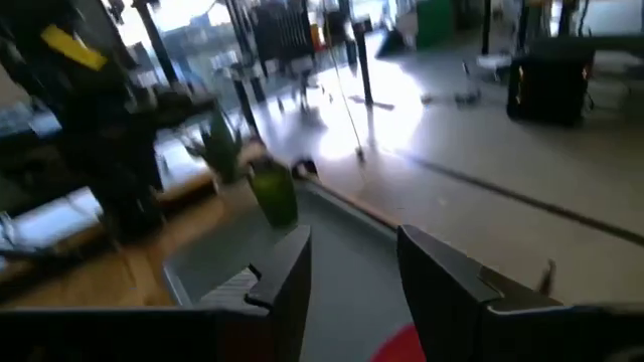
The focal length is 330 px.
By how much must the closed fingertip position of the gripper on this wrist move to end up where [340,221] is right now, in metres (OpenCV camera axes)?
(0.013, 0.062, 0.561)

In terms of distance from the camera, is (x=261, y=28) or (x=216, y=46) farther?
(x=216, y=46)

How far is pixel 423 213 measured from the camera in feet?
6.321

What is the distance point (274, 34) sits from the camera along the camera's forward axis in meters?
2.544

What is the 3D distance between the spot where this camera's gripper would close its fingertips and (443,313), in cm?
4.0

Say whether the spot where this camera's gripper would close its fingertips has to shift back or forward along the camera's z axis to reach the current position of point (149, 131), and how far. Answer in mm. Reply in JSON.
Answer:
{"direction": "forward", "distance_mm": 234}

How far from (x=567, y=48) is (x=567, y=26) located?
63.5cm

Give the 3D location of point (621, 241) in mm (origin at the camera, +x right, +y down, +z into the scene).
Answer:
(1357, 277, 1506)

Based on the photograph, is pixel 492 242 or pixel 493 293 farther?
pixel 492 242

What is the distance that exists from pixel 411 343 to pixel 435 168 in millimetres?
2000

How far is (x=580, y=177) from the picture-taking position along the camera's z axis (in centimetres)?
193.3

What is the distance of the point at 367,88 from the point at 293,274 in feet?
12.518

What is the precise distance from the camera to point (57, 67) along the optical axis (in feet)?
0.983

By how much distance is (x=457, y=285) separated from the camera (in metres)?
0.068

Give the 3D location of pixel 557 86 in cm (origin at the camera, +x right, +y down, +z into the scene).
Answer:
(166.3, -69.3, 235.7)

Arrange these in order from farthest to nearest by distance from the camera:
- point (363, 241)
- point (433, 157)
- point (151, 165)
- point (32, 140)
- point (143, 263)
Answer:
point (433, 157) > point (143, 263) > point (363, 241) > point (151, 165) > point (32, 140)

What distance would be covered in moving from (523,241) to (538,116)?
1398 millimetres

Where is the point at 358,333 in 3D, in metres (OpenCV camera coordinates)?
(0.042, 0.213, 0.460)

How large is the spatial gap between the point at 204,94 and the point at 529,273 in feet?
5.161

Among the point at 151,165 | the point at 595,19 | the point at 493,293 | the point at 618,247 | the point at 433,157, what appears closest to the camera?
the point at 493,293

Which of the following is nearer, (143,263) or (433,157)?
(143,263)

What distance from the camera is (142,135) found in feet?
1.112

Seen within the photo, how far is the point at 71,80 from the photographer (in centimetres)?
30.1

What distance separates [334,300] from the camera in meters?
0.515

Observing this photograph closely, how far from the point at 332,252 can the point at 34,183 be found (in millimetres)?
431

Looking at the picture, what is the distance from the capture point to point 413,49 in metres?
4.780

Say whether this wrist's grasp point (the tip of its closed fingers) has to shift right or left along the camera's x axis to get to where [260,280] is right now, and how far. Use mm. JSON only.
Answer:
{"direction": "left", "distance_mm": 25}
